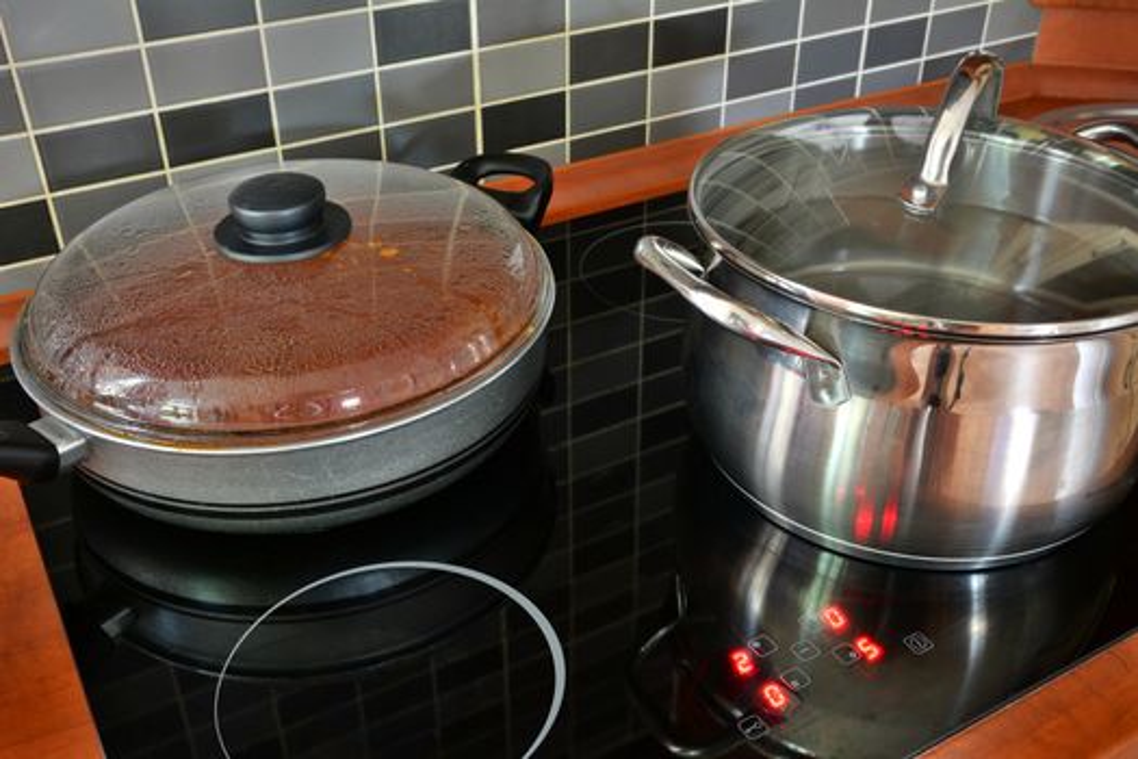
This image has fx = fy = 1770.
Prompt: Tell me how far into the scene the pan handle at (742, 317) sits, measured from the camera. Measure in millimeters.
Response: 809 millimeters

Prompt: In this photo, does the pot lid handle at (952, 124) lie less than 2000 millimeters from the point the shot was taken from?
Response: yes

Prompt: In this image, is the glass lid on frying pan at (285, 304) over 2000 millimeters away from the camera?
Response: no

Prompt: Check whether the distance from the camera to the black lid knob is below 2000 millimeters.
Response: yes

